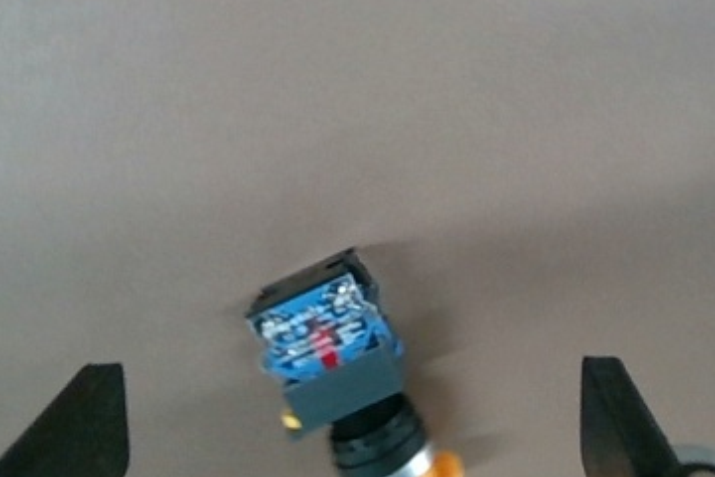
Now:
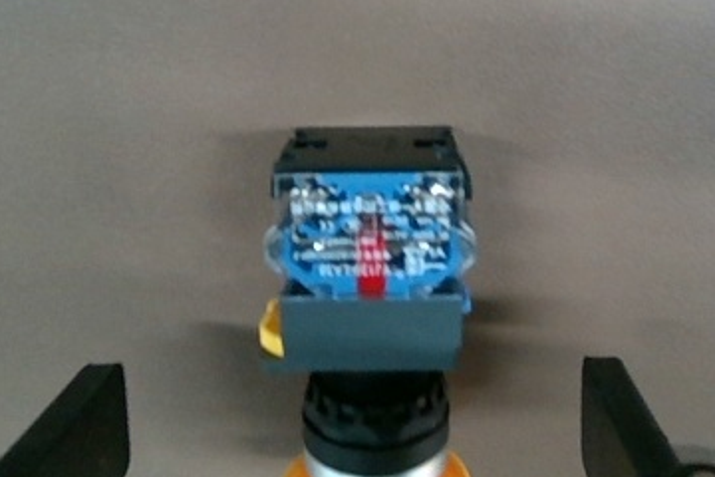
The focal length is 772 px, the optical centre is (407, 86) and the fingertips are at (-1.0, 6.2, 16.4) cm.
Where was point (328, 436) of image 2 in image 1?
[349, 465]
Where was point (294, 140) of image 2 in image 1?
[260, 295]
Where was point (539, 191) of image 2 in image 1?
[425, 262]
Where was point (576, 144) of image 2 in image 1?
[433, 223]
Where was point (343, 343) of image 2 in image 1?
[331, 403]
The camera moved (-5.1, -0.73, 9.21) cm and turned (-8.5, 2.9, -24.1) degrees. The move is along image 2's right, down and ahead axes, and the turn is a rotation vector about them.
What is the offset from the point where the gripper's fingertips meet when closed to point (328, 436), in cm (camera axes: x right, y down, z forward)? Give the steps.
Same point in image 1: (349, 465)
Lens distortion: small
With the camera's turn undone = (349, 465) rotated by (8.5, -2.9, 24.1) degrees = (195, 277)
Parallax in y = 277 - 436 = -159 px
Pixels from centre = 277 - 86 = 191 px
Depth = (focal length · move down - pixels from centre · move ahead) / parallax = (772 · (-0.73) - 191 · 9.21) / (-159) = (-563.56 - 1759.11) / (-159) = -2322.67 / (-159) = 14.6 cm
Right of the camera = (x - centre x) · depth / focal length = (328 - 407) · 14.6 / 772 = -1.5 cm
Down from the camera = (y - centre y) · depth / focal length = (436 - 86) · 14.6 / 772 = 6.6 cm
From the fingertips = (right, down, depth) - fingertips = (-1.5, 6.6, 14.6) - (-1.0, 6.2, 16.4) = (-0.5, 0.4, -1.8) cm
If I closed now, would that point be between the fingertips? yes
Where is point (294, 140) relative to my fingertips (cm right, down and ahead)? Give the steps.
Same point in image 1: (260, 295)
Lens distortion: small
With the camera's turn undone = (260, 295) rotated by (8.5, -2.9, 24.1) degrees = (175, 96)
Parallax in x = 175 - 294 = -119 px
Pixels from centre = 175 - 407 = -232 px
Depth = (focal length · move right - pixels from centre · move ahead) / parallax = (772 · (-5.1) - (-232) · 9.21) / (-119) = (-3937.2 - (-2136.72)) / (-119) = -1800.48 / (-119) = 15.1 cm
Right of the camera = (x - centre x) · depth / focal length = (294 - 407) · 15.1 / 772 = -2.2 cm
Down from the camera = (y - centre y) · depth / focal length = (140 - 86) · 15.1 / 772 = 1.1 cm
From the fingertips = (right, down, depth) - fingertips = (-2.2, 1.1, 15.1) - (-1.0, 6.2, 16.4) = (-1.2, -5.1, -1.3) cm
If I closed now, would that point be between the fingertips? no
